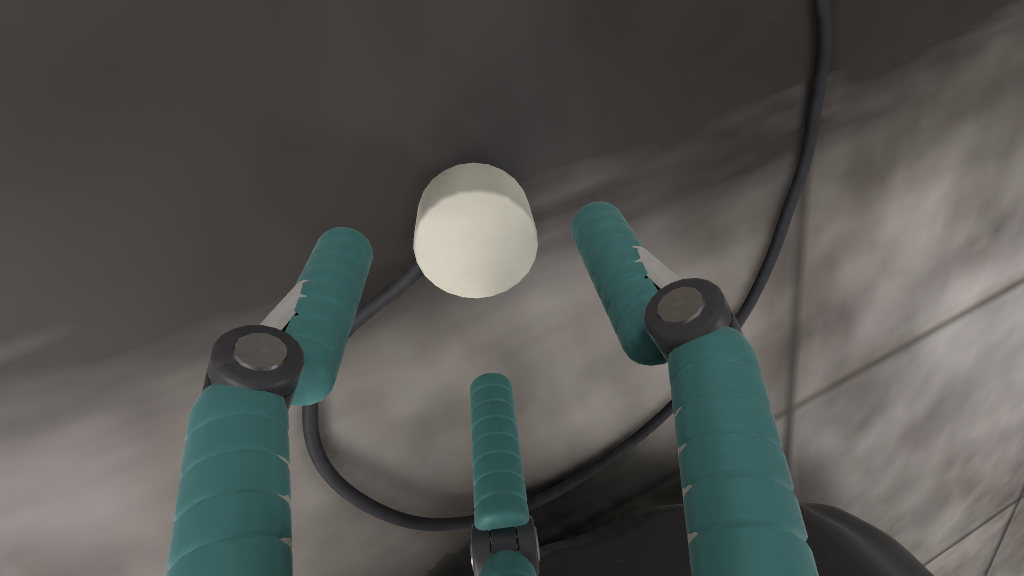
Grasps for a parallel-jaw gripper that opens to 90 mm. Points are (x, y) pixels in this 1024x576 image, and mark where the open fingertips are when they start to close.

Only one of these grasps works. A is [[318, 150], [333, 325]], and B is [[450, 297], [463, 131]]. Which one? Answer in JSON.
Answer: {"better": "B", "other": "misses"}

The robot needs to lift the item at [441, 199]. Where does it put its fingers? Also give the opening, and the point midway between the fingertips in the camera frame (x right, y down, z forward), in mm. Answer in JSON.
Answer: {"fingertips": [[394, 282], [527, 152]], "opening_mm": 67, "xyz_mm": [-18, -25, 175]}

